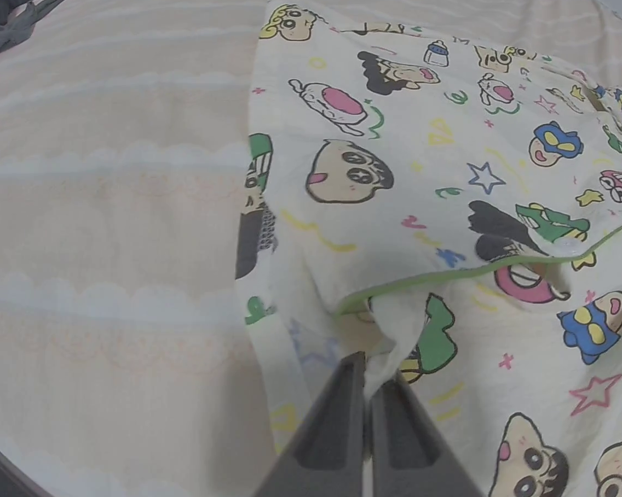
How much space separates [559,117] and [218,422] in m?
0.308

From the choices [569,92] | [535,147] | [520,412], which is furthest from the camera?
[569,92]

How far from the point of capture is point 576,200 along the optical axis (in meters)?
0.139

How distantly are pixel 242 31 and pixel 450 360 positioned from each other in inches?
10.98

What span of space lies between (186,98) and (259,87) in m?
0.048

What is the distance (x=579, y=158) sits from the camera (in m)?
0.151

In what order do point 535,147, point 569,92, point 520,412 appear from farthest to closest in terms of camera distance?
point 569,92, point 535,147, point 520,412

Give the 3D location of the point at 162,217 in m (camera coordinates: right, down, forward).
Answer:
(-0.070, -0.013, 0.129)

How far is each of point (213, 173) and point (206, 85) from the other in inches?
3.09

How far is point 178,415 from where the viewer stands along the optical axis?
9.7 centimetres

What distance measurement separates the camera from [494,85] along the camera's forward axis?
181mm

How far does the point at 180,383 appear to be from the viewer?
0.335 feet

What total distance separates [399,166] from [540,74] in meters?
0.238

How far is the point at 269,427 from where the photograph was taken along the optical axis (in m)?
0.097

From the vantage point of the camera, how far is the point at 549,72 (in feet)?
0.647

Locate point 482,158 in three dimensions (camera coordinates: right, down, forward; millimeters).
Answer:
(106, -55, 151)

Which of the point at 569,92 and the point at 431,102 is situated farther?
the point at 569,92

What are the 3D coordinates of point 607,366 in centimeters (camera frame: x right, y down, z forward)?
(14.7, 6.8, 9.3)

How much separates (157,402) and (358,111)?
0.581 ft

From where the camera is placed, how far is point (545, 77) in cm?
19.9

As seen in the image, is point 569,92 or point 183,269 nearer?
point 183,269

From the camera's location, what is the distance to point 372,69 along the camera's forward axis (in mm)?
173

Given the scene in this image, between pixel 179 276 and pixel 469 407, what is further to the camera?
pixel 179 276
